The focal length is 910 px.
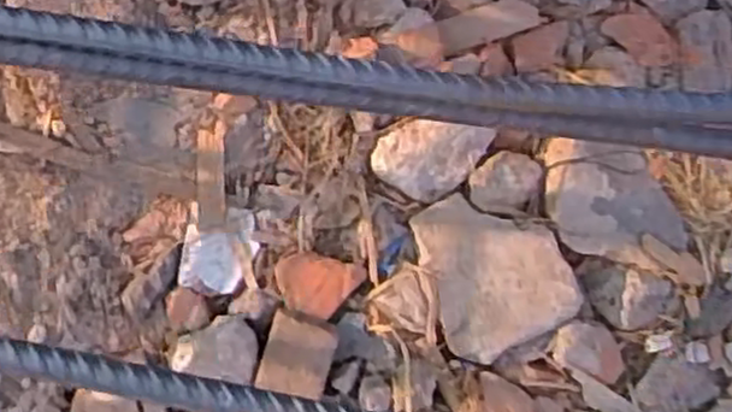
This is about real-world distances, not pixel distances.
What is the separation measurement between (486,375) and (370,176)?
0.10 meters

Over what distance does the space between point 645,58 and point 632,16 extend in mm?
23

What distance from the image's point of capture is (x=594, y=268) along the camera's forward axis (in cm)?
42.3

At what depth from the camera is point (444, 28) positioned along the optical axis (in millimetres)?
434

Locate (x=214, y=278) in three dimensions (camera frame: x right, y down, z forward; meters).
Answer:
(-0.068, 0.033, 0.411)

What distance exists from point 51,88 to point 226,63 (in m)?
0.19

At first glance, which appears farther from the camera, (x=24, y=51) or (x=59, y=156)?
(x=59, y=156)

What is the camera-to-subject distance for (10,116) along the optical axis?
0.43m

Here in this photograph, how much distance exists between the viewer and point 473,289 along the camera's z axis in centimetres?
40.5

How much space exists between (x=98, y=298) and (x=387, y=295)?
0.13 m

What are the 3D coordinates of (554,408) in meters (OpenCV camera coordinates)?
(0.082, 0.088, 0.407)

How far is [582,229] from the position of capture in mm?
412

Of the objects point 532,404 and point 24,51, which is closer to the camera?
point 24,51

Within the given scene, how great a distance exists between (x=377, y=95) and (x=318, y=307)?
0.15 meters

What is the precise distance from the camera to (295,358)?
1.288 ft

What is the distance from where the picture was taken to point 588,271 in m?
0.42

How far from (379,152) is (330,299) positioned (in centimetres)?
7.2

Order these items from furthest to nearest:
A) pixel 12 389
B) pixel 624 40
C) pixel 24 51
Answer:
pixel 624 40 → pixel 12 389 → pixel 24 51

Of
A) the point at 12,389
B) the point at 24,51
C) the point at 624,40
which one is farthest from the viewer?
the point at 624,40

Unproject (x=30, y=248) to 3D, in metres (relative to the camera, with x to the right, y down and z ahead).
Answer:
(-0.154, 0.020, 0.415)

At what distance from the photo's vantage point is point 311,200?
1.381 feet

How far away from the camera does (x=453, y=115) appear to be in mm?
284

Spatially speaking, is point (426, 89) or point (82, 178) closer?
point (426, 89)
